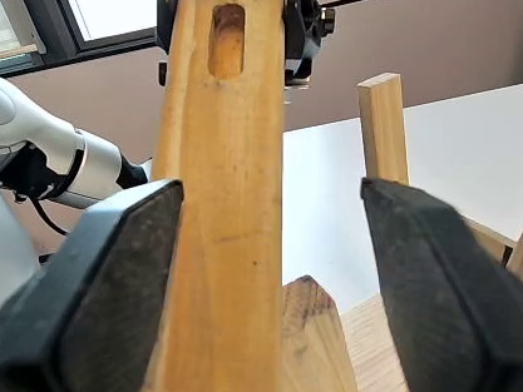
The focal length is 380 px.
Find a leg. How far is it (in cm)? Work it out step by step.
Pixel: (222, 158)
Opposite edges: (159, 144), (283, 145)
Apparent span = sqrt((283 - 159)**2 + (145 - 144)**2) = 124 px
Physical span ~ 4.0 cm
Distance = focal length * physical span / apparent span = 380 * 4.0 / 124 = 12.3 cm
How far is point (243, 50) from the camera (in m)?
0.135
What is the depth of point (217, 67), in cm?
13.3
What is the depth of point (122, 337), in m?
0.067
